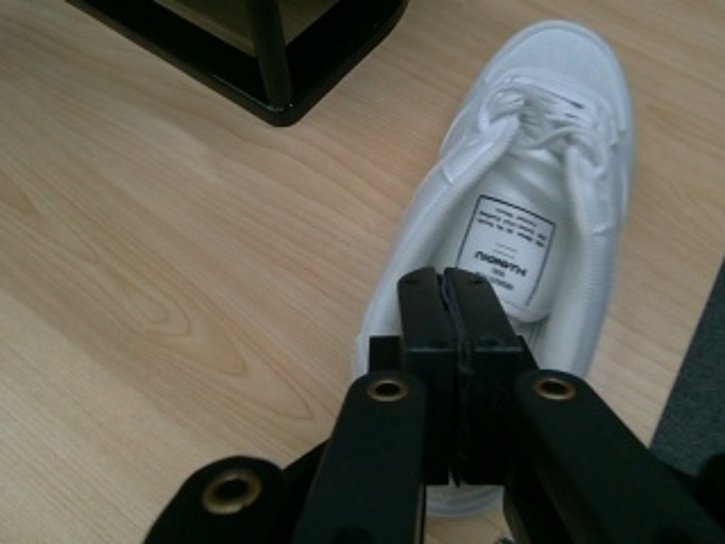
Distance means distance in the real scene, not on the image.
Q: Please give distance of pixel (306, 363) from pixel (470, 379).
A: 177 millimeters
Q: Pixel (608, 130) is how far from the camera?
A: 205 millimeters
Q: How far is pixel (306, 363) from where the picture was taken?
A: 245 millimeters
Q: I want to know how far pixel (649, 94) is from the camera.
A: 319 millimeters
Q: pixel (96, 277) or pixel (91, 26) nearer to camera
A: Pixel (96, 277)
